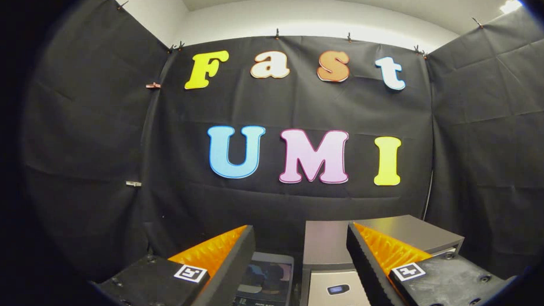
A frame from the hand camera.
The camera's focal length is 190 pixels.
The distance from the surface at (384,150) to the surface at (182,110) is 1.269 m.
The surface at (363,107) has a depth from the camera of 1.013 m.
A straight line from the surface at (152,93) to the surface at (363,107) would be 1.451 m long.
